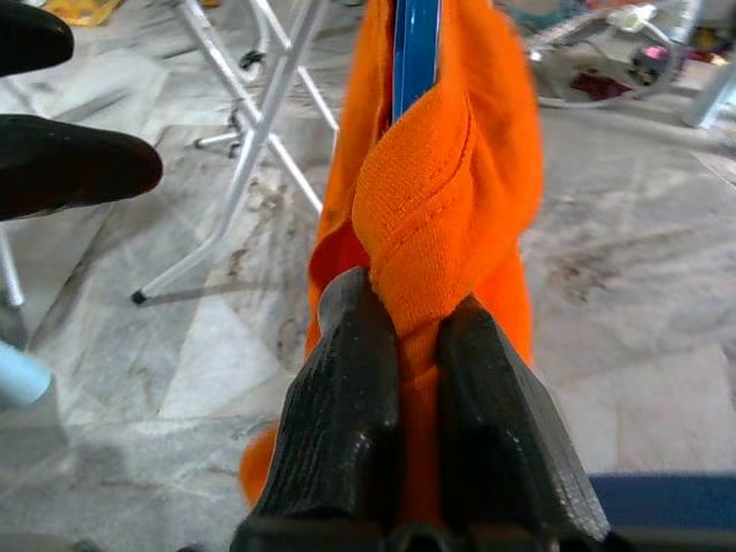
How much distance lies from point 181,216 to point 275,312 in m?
0.387

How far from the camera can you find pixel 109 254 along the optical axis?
3.566 feet

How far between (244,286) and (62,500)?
0.492 meters

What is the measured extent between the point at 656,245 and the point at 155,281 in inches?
46.19

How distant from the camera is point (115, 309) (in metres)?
0.994

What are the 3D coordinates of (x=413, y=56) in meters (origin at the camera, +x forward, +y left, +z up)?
(0.081, -0.008, 0.038)

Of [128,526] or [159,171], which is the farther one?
[128,526]

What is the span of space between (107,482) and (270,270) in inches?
19.84

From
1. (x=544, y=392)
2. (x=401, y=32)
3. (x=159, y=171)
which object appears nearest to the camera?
(x=544, y=392)

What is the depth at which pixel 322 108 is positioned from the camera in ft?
3.658

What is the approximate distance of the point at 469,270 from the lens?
0.241 ft

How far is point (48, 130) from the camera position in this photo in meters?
0.135

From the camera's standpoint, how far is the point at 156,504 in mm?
766

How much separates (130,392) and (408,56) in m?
0.957

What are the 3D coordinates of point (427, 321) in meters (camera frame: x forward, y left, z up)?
(0.070, -0.009, -0.007)

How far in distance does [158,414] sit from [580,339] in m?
0.842

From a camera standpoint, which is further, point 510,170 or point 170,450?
point 170,450

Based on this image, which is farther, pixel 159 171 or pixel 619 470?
pixel 619 470

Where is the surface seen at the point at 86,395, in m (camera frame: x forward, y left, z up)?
(0.878, 0.524, -0.232)

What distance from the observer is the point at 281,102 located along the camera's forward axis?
2.412ft

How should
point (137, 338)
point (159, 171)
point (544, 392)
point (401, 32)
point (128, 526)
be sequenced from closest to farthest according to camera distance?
point (544, 392) → point (401, 32) → point (159, 171) → point (128, 526) → point (137, 338)

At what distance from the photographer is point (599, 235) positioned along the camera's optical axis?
1.158 m

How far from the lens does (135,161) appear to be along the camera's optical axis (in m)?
0.158
